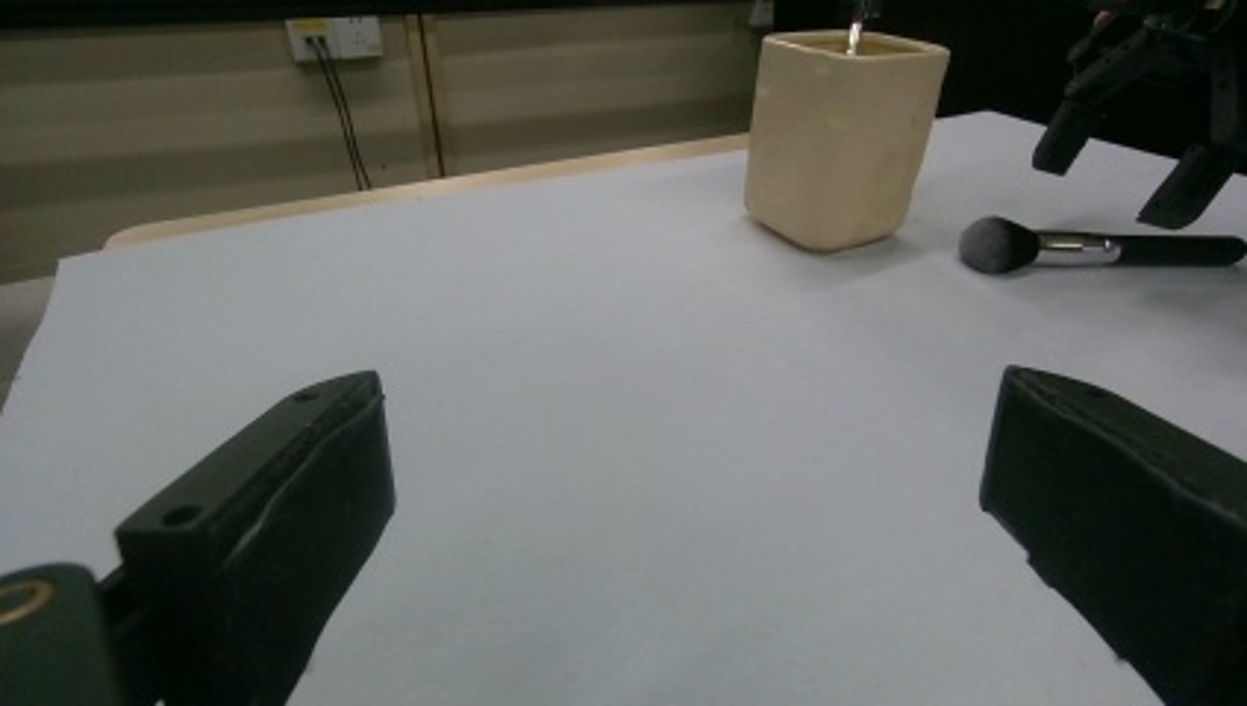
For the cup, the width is 4 in.
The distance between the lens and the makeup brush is 14 in.
